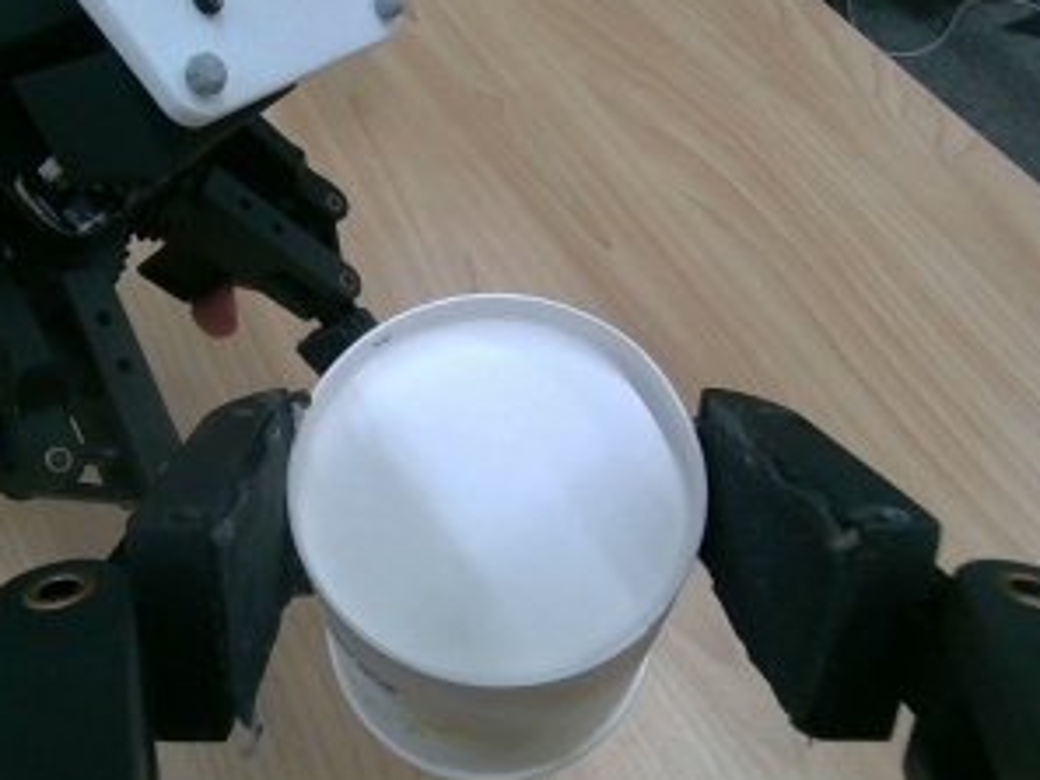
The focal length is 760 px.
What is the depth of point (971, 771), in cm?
6.2
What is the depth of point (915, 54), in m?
1.30
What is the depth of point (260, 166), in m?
0.19
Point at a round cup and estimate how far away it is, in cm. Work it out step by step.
Position in the image: (498, 477)
Edges: (293, 449), (665, 611)
Size in the image = √((665 - 293)² + (611 - 449)²) = 406 px
True size ≈ 4.7 cm
Depth = focal length · true size / size in the image = 760 · 4.7 / 406 = 8.8 cm
